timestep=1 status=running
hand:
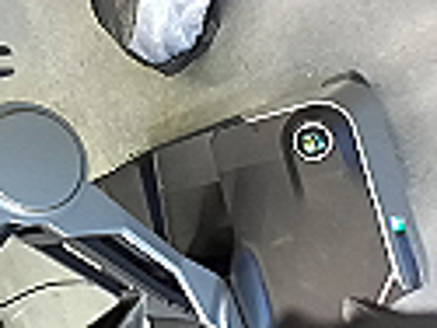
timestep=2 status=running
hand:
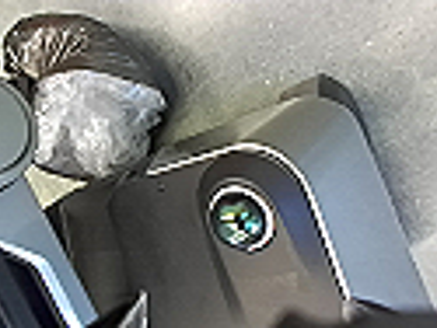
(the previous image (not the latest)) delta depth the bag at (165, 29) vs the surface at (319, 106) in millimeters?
roughly 254 mm

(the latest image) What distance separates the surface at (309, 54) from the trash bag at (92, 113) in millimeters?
roughly 334 mm

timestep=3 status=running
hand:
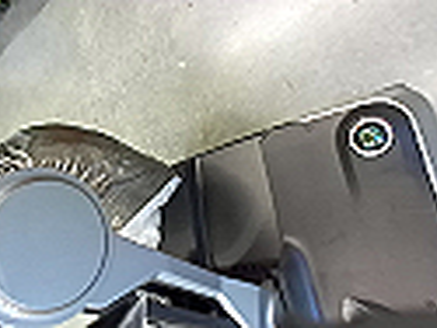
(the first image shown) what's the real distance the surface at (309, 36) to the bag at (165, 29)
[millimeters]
roughly 310 mm

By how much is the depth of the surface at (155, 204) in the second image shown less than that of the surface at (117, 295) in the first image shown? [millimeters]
135 mm

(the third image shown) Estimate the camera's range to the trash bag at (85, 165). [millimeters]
roughly 470 mm

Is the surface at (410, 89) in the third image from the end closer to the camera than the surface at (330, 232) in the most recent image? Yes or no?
no

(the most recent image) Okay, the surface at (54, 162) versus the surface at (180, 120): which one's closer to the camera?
the surface at (54, 162)

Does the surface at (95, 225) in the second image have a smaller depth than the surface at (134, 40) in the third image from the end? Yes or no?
yes

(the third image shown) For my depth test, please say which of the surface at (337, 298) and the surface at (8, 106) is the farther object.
the surface at (8, 106)

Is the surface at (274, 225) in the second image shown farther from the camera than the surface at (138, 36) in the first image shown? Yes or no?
no

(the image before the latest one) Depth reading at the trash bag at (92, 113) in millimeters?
roughly 483 mm

